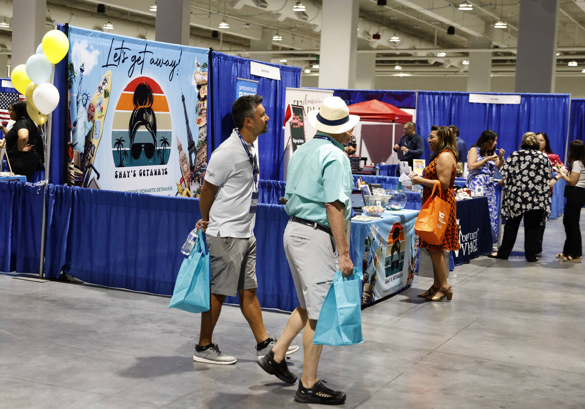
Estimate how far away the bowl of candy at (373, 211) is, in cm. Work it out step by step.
Opposite edges: (362, 210), (385, 210)
Actual size ≈ 18.6 cm
Apparent size = 385 - 362 = 23 px
Focal length ≈ 670 px
Distance = focal length × actual size / apparent size = 670 × 18.6 / 23 = 541.8 cm
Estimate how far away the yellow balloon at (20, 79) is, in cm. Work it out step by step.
Opposite edges: (15, 67), (24, 94)
Actual size ≈ 28.9 cm
Apparent size = √((24 - 15)² + (94 - 67)²) = 28 px
Distance = focal length × actual size / apparent size = 670 × 28.9 / 28 = 691.5 cm
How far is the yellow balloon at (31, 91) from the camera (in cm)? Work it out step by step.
Opposite edges: (33, 82), (26, 99)
Actual size ≈ 16.7 cm
Apparent size = √((33 - 26)² + (99 - 82)²) = 18 px
Distance = focal length × actual size / apparent size = 670 × 16.7 / 18 = 621.6 cm
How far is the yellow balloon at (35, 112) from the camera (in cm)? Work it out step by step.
Opposite edges: (26, 102), (46, 120)
Actual size ≈ 24.7 cm
Apparent size = √((46 - 26)² + (120 - 102)²) = 27 px
Distance = focal length × actual size / apparent size = 670 × 24.7 / 27 = 612.9 cm
